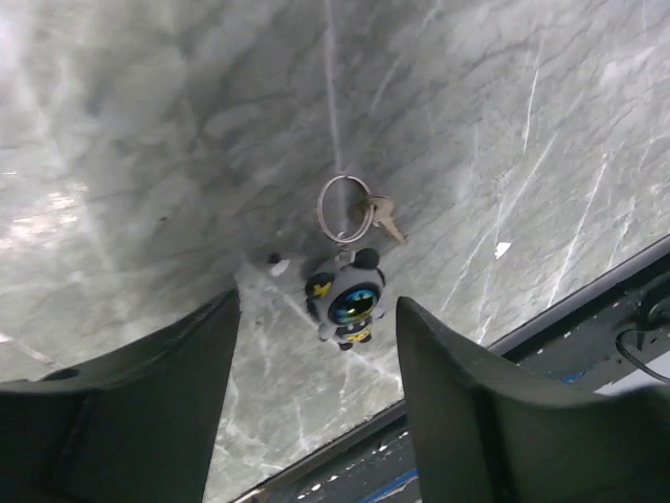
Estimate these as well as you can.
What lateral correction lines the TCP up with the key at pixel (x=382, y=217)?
Best guess: 2.4 cm to the right.
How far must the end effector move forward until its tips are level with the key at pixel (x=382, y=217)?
2.9 cm or so.
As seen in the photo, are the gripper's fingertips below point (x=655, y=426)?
No.
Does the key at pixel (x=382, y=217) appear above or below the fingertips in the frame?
The key at pixel (x=382, y=217) appears above the fingertips in the frame.
